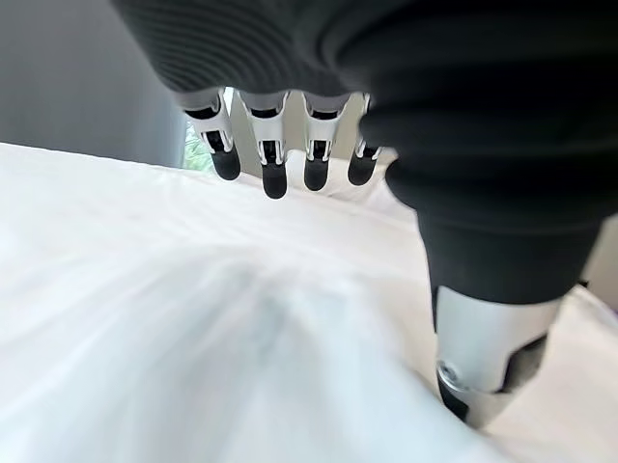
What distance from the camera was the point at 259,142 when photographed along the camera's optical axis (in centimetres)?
16.1

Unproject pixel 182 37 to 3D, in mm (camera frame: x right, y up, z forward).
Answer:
(-29, 47, 66)

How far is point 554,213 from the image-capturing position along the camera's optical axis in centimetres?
4.8

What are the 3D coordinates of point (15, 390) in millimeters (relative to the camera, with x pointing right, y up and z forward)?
(-107, -51, 107)

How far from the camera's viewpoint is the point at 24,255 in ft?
0.559

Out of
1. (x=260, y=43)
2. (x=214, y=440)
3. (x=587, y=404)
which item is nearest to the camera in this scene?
(x=260, y=43)

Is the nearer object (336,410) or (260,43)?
(260,43)

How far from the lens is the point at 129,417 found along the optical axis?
10.5 centimetres

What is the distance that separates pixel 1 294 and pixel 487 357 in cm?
20.4

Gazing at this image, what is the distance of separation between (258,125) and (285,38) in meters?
0.096

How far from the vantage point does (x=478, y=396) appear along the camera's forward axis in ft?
0.266

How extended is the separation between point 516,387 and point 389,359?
53 millimetres

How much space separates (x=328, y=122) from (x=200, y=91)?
6.9 centimetres

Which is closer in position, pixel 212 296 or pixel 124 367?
pixel 124 367

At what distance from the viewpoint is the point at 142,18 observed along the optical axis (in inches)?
2.52

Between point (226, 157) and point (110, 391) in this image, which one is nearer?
point (110, 391)

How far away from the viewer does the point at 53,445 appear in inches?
3.71

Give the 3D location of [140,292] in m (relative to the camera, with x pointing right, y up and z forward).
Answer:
(-0.092, -0.023, 0.159)

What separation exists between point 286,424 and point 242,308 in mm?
67

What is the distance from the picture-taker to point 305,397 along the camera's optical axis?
0.113 m

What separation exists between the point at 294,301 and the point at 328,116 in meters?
0.094

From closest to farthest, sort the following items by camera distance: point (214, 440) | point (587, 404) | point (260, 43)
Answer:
1. point (260, 43)
2. point (214, 440)
3. point (587, 404)

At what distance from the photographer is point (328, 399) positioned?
0.112 meters
